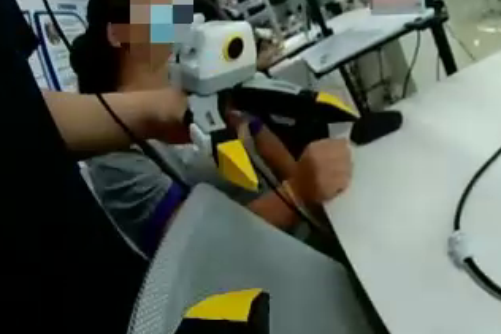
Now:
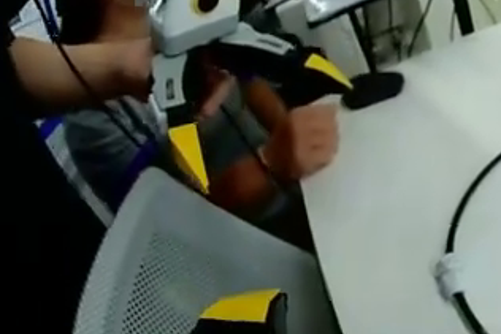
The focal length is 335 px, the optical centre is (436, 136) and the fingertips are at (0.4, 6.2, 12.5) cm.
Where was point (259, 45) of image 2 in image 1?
[274, 88]
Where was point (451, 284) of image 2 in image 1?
[461, 252]
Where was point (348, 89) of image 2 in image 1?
[357, 119]
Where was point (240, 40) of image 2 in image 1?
[257, 85]
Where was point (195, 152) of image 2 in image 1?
[246, 164]
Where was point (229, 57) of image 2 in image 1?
[249, 101]
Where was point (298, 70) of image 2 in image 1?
[311, 105]
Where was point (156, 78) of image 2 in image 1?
[194, 112]
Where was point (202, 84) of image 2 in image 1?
[229, 123]
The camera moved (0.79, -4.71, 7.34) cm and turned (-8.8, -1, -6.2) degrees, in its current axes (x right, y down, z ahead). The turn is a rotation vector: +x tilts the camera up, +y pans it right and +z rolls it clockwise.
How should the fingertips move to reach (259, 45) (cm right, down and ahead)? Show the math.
Same point in image 1: (274, 88)
Lens distortion: too large to triangulate
Estimated depth ≈ 25.5 cm
Right of the camera ≈ -15.5 cm
Down from the camera ≈ -8.0 cm
Offset = (right, down, depth) - fingertips = (-15.5, -8.0, 25.5) - (0.4, 6.2, 12.5) = (-15.9, -14.2, 13.0) cm
Between the fingers? no
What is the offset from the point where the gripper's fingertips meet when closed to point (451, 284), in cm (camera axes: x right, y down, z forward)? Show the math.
Same point in image 1: (461, 252)
Lens distortion: large, but it mostly cancels out here
Without the rotation = (461, 252) rotated by (8.8, 1, 6.2) degrees = (456, 199)
Shift in y = 199 - 284 = -85 px
Pixels from centre = 199 - 136 = 63 px
Depth = (focal length × move down - pixels from centre × move ahead) / shift = (335 × (-4.71) - 63 × 7.34) / (-85) = (-1577.85 - 462.42) / (-85) = -2040.27 / (-85) = 24.0 cm
Right of the camera ≈ 1.1 cm
Down from the camera ≈ 11.4 cm
Offset = (right, down, depth) - fingertips = (1.1, 11.4, 24.0) - (0.4, 6.2, 12.5) = (0.7, 5.2, 11.5) cm
Between the fingers? no
